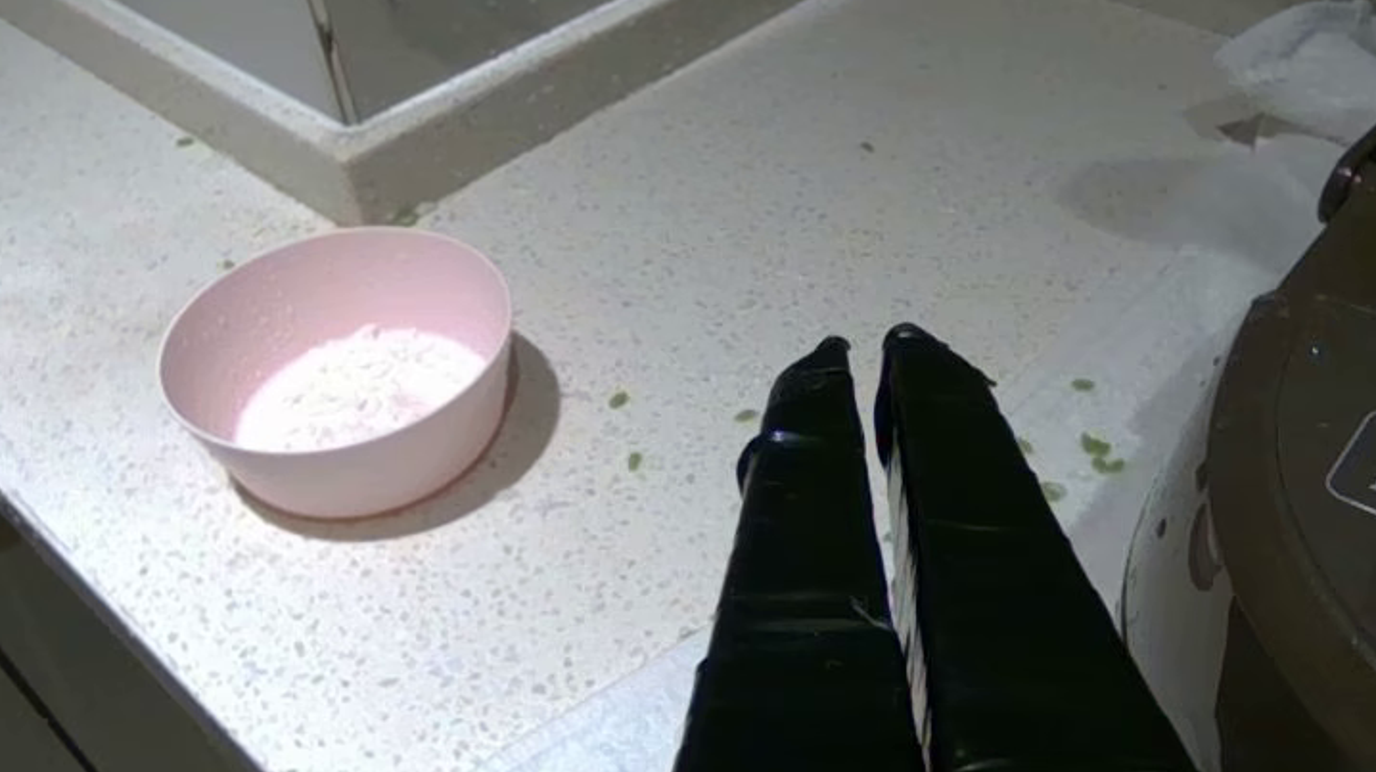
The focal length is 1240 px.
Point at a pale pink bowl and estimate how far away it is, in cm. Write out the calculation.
Position in the image: (388, 276)
Edges: (160, 373), (506, 373)
Apparent size = 506 − 160 = 346 px
Actual size ≈ 12.2 cm
Distance from the camera = focal length × actual size / apparent size = 1240 × 12.2 / 346 = 43.7 cm
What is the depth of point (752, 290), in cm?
51.0
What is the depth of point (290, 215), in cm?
55.4
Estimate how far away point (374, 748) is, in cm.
36.1
